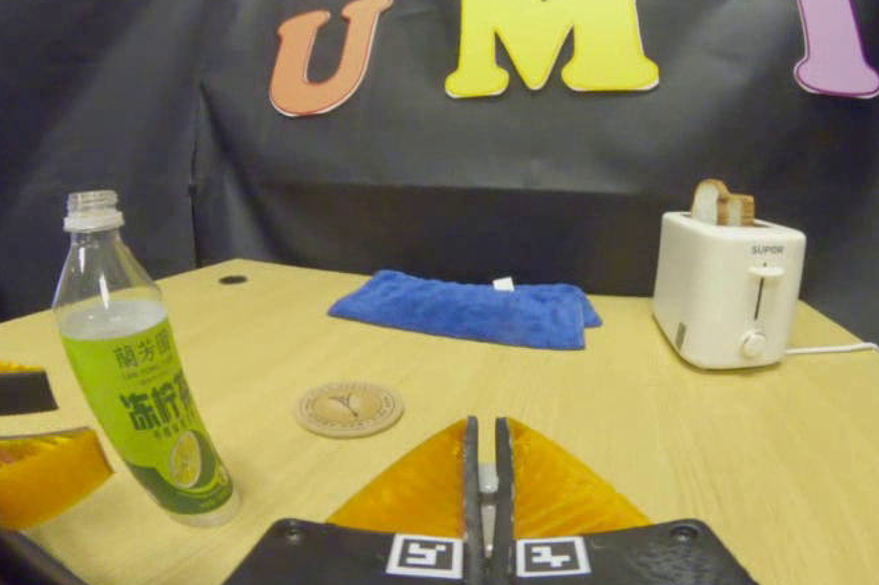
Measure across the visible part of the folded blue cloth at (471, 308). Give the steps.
True size: about 35.6 cm
Opposite edges: (344, 296), (601, 321)
Size in pixels = sqrt((601 - 344)^2 + (321 - 296)^2) = 258 px
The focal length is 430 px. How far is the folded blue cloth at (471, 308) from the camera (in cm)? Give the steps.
Distance from the camera = focal length * true size / size in pixels = 430 * 35.6 / 258 = 59.3 cm
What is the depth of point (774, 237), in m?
0.334
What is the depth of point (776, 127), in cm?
48.0
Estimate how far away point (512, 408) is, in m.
0.324
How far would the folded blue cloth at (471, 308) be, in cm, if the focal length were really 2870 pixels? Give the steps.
Distance from the camera = focal length * true size / size in pixels = 2870 * 35.6 / 258 = 396.0 cm
